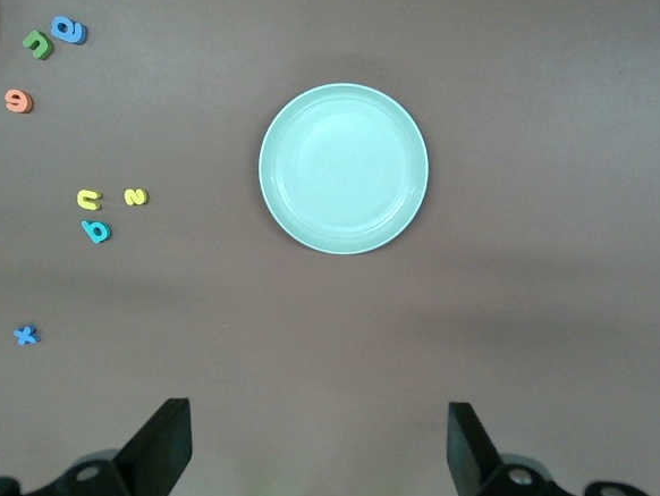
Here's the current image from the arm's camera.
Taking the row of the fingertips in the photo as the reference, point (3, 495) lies below it.
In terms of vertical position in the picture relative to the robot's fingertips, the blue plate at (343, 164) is further up.
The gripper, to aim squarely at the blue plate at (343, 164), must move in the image up.
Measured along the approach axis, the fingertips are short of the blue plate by 38.7 cm.
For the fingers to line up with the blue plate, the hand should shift 0.3 cm right.
